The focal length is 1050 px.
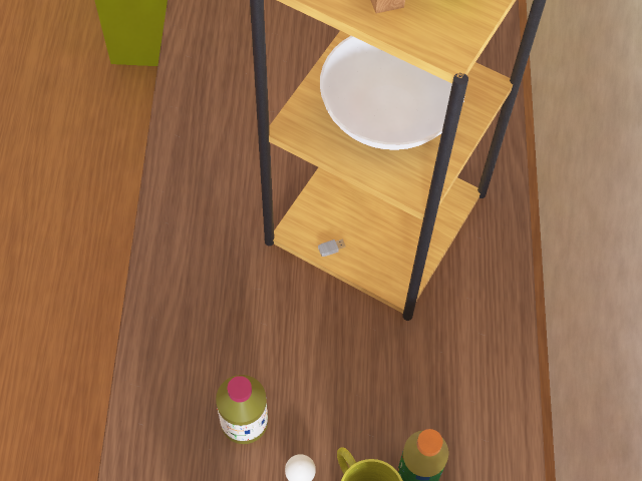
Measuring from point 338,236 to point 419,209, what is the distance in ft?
1.01

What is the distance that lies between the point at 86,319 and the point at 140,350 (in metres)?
0.99

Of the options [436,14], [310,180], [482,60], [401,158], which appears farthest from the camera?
[482,60]

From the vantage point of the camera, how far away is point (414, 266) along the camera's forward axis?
1.35m

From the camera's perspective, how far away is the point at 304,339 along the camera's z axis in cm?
148.1

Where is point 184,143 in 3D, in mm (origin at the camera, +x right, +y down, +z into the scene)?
(-213, -150, 1631)

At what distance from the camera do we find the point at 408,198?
1259mm

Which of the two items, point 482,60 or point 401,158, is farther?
point 482,60

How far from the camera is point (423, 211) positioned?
125.1 centimetres

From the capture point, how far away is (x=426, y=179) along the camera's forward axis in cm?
127.2

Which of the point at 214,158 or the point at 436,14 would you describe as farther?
the point at 214,158

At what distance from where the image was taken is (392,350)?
1475mm

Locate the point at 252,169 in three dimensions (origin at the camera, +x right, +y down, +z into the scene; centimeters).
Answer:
(-10.5, -10.8, 161.1)

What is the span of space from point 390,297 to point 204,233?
0.29m

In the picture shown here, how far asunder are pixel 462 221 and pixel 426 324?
6.73 inches

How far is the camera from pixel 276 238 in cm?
154.0

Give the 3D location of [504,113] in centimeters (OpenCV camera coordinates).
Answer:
(24.4, -16.9, 139.8)

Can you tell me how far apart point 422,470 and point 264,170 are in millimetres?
429

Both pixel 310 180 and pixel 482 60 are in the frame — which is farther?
pixel 482 60

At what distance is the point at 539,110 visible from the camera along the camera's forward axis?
263.2cm

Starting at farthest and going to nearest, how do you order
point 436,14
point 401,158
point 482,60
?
point 482,60 > point 401,158 > point 436,14

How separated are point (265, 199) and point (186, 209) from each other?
193 mm

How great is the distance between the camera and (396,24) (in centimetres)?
103.5
